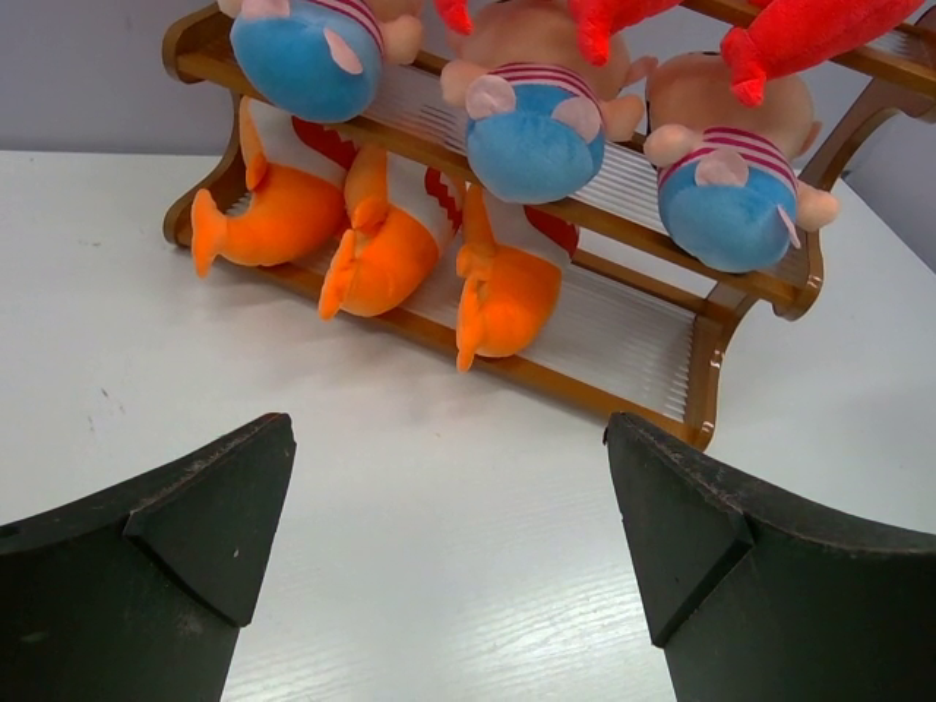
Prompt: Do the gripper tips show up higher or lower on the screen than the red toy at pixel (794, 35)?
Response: Lower.

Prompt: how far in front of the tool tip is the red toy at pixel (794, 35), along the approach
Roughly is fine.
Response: 22 centimeters.

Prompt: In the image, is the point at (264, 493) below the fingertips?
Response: Yes.

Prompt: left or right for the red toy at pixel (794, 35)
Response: Right.

